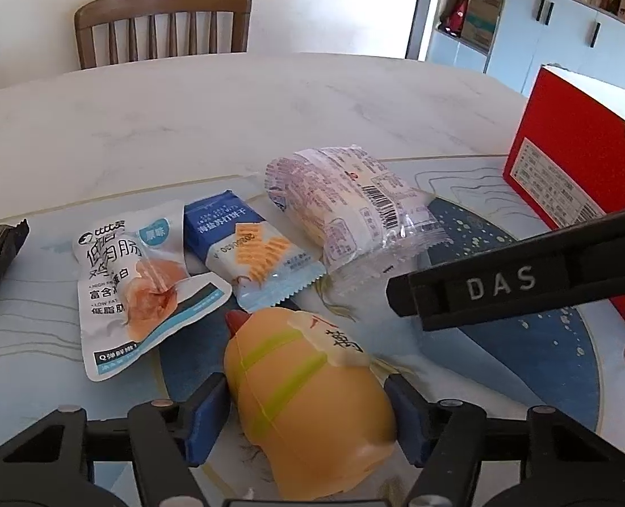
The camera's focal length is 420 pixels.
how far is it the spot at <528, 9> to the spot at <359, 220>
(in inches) About 99.7 in
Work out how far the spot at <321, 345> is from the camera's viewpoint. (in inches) About 5.1 in
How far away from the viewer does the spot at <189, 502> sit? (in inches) About 2.3 in
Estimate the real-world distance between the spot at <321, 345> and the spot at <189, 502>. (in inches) About 3.0 in
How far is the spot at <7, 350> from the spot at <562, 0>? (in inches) About 101.4 in
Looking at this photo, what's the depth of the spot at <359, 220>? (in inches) About 8.5 in
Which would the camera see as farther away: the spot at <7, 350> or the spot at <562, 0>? The spot at <562, 0>
